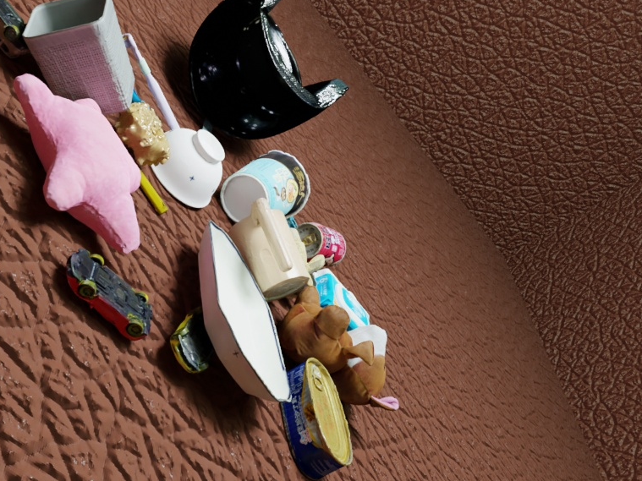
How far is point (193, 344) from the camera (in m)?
0.802
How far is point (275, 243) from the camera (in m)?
1.004
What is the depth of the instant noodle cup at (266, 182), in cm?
115.8
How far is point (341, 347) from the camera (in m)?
0.999
